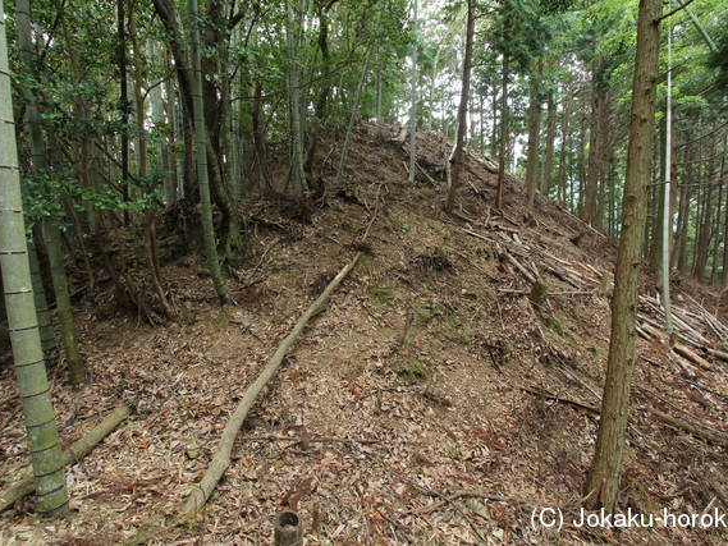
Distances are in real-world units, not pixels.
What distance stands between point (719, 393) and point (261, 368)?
793 centimetres

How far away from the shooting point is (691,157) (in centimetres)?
1723

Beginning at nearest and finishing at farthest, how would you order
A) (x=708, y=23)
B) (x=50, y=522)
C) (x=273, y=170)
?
(x=50, y=522)
(x=708, y=23)
(x=273, y=170)

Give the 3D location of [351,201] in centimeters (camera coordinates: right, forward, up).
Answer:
(-36, 954, 195)

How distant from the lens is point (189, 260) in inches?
276

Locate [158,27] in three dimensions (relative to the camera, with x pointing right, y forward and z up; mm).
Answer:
(-3018, 5103, 3593)

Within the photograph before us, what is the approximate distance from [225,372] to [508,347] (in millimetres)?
4565

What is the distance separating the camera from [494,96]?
15105 mm

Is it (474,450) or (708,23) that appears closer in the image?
(474,450)

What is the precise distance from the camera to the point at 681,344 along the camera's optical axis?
7.53 m

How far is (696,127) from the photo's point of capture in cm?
1492

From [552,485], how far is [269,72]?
704 centimetres

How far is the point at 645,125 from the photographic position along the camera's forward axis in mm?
3275

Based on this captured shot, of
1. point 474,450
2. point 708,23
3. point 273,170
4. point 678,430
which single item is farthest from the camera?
point 273,170

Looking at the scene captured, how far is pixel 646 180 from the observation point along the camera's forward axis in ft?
10.9

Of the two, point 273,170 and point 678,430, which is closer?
point 678,430

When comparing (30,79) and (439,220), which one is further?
(439,220)

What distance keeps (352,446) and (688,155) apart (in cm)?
2105

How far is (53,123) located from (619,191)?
1155 inches

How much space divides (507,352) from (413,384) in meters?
1.99

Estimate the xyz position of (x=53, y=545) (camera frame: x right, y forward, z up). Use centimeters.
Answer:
(-222, 248, -194)

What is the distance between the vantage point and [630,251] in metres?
3.40

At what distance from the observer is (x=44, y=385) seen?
254cm
